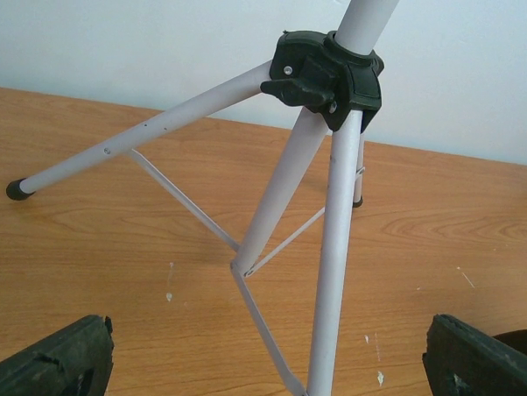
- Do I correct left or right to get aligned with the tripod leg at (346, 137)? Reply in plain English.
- With respect to the fingers, the tripod leg at (346, 137) is located on the right.
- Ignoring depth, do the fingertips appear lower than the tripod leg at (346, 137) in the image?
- Yes.
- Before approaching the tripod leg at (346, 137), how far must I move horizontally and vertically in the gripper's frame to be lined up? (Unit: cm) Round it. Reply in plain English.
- In the tool frame, pointing the fingers straight at the tripod leg at (346, 137) calls for a shift of 4 cm right and 4 cm up.
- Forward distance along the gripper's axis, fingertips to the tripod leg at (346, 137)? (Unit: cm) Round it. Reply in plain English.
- In the pointing direction, the distance still to close between the jaws and the tripod leg at (346, 137) is 9 cm.
